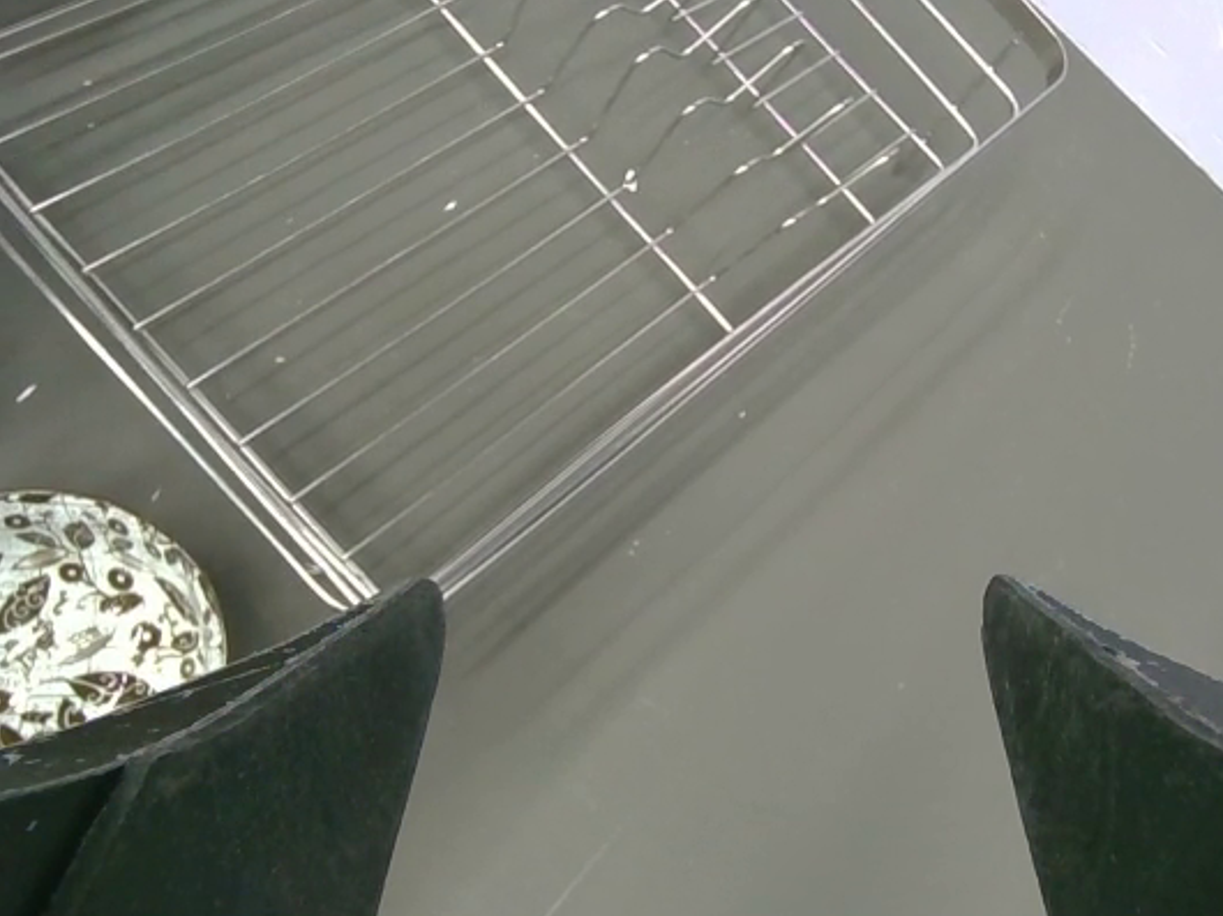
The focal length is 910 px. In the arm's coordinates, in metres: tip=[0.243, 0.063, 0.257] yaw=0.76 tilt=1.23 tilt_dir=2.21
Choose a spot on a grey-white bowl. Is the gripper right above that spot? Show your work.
Grey-white bowl: at (86, 598)
Spot straight below the gripper: (519, 716)
Offset right in the image ≈ -0.157 m
Offset up in the image ≈ 0.035 m
Image right, in the arm's axes = (cos(yaw), sin(yaw)) = (cos(0.76), sin(0.76)) = (0.725, 0.689)
Image up, in the arm's axes = (-sin(yaw), cos(yaw)) = (-0.689, 0.725)
Move = offset right × image right + offset up × image up = -0.157 × (0.725, 0.689) + 0.035 × (-0.689, 0.725) = (-0.138, -0.083) m
Target = tip + move = (0.243, 0.063) + (-0.138, -0.083) = (0.105, -0.020) m
Distance to move = √((-0.138)² + (-0.083)²) = 0.161 m
Lined up (within 0.02 m)? 0.161 ≥ 0.02, so no
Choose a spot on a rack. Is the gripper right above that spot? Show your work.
Rack: at (460, 215)
Spot straight below the gripper: (519, 716)
Offset right in the image ≈ -0.045 m
Offset up in the image ≈ 0.225 m
Image right, in the arm's axes = (cos(yaw), sin(yaw)) = (cos(0.76), sin(0.76)) = (0.725, 0.689)
Image up, in the arm's axes = (-sin(yaw), cos(yaw)) = (-0.689, 0.725)
Move = offset right × image right + offset up × image up = -0.045 × (0.725, 0.689) + 0.225 × (-0.689, 0.725) = (-0.188, 0.132) m
Target = tip + move = (0.243, 0.063) + (-0.188, 0.132) = (0.055, 0.195) m
Distance to move = √((-0.188)² + 0.132²) = 0.230 m
Lined up (within 0.02 m)? 0.230 ≥ 0.02, so no
